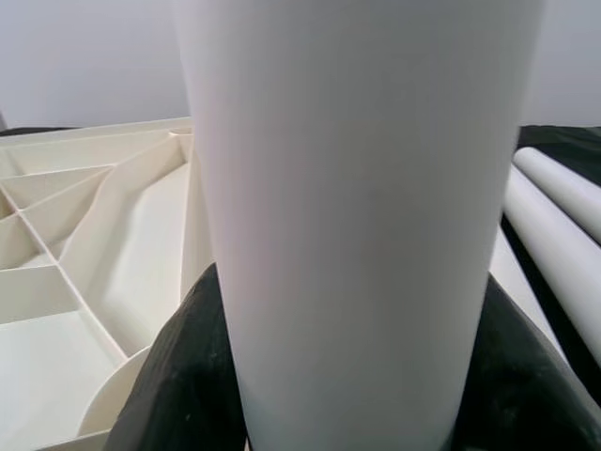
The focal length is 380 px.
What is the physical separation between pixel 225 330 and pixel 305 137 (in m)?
0.034

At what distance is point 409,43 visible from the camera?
1.88 inches

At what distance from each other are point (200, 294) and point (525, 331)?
5.5 cm

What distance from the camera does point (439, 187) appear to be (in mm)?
56

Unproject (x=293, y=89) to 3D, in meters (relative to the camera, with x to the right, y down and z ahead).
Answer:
(-0.001, -0.017, 0.051)

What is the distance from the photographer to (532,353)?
0.058 metres

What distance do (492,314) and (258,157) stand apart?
0.047 m

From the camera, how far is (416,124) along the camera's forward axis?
2.03 inches

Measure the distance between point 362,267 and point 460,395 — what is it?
0.027 meters

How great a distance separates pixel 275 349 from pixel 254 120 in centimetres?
3.3

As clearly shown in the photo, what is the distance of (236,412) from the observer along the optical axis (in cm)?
6.2

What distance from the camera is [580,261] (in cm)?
23.6

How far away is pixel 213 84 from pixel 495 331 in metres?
0.059

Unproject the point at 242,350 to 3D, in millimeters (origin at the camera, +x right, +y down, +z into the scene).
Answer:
(-9, 20, 59)

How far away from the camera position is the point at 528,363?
5.7 cm

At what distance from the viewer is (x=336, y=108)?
51 millimetres

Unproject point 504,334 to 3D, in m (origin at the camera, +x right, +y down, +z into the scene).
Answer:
(0.033, 0.018, 0.061)

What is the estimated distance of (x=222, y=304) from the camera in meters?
0.066
